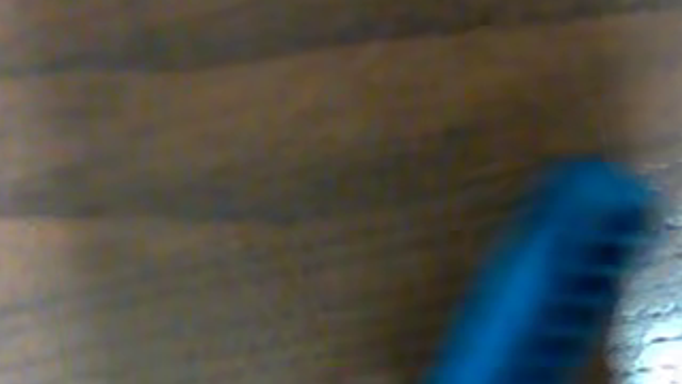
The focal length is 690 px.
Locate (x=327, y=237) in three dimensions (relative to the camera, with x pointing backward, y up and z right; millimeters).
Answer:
(-90, -6, -1)

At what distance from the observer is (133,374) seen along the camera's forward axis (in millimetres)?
101

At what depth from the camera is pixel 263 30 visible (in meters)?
0.083

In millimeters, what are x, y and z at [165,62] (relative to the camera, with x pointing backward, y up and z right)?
(-87, 15, -20)

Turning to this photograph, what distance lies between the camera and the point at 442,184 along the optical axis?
0.278 feet

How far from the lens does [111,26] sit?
3.41 inches

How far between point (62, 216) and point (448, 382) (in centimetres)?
5.3

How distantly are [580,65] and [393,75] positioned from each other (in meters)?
0.022

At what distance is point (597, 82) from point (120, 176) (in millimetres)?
60

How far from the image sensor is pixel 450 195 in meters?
0.085

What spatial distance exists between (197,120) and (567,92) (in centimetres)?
4.5

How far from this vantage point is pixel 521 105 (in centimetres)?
8.0

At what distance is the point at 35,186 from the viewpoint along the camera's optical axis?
0.095 m

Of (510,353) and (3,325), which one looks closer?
(510,353)

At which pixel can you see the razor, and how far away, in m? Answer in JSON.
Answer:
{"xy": [518, 333], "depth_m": 0.079}

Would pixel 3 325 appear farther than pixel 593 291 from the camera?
Yes

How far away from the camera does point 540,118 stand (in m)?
0.080
